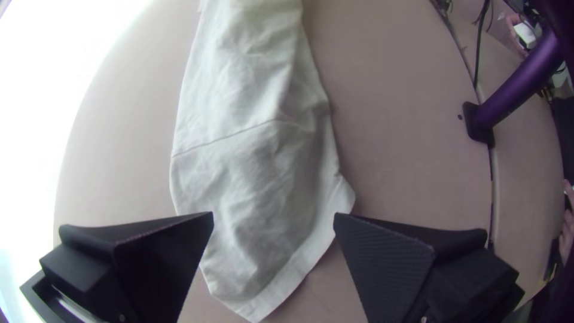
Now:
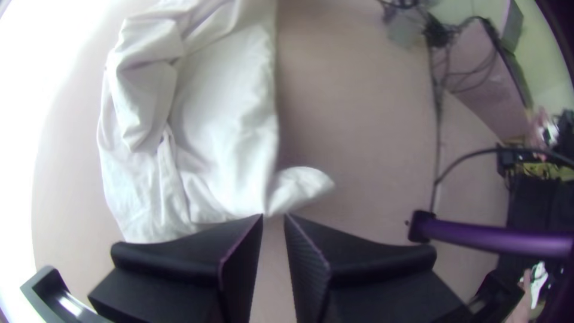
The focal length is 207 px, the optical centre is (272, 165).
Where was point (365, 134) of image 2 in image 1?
[378, 37]
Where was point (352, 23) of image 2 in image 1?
out of view
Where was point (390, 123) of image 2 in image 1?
[401, 29]
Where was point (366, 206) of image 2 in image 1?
[405, 95]
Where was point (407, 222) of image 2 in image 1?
[460, 117]
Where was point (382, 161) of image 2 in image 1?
[405, 56]
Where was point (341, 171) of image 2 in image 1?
[364, 64]
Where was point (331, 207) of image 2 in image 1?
[364, 97]
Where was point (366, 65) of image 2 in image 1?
out of view
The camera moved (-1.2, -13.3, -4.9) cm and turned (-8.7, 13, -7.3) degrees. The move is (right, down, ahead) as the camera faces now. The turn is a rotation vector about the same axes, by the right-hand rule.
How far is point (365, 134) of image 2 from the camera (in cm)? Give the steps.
Same point in image 1: (378, 37)
Lens distortion: too large to triangulate
Depth by eye ≈ 24.5 cm
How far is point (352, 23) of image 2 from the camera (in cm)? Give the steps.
Same point in image 1: out of view, so can't triangulate
Depth by eye ≈ 26.9 cm
